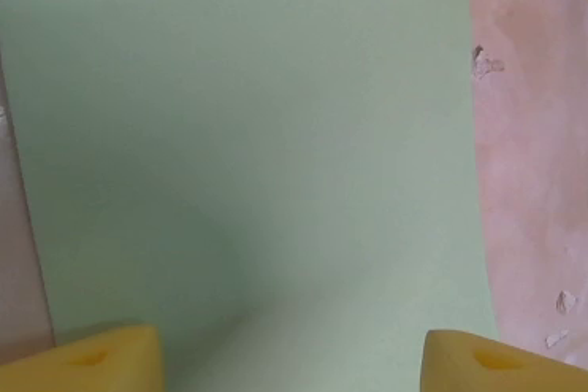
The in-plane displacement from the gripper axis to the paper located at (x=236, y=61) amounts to 0.01 m left and 0.04 m up.
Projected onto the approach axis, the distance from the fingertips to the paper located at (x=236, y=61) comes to 0.03 m.
